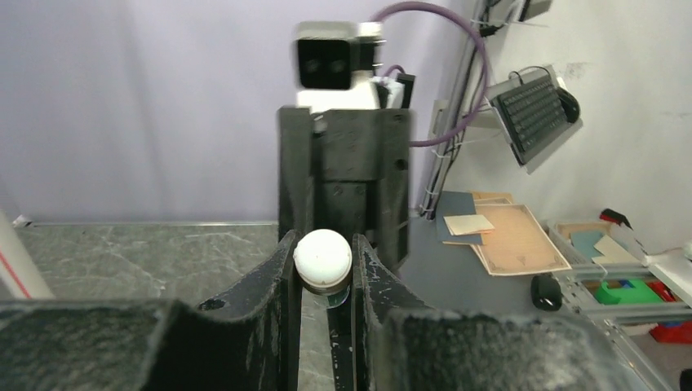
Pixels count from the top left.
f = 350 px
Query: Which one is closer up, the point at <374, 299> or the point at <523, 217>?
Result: The point at <374, 299>
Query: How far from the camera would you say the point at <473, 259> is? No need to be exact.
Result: 0.84 metres
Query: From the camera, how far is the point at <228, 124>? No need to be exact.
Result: 0.79 metres
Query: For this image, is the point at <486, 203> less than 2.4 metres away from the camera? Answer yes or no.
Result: Yes
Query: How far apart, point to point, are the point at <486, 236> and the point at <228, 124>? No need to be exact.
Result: 0.68 metres
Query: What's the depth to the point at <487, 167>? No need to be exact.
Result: 1.17 metres
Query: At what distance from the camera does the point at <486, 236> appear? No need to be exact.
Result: 0.89 metres
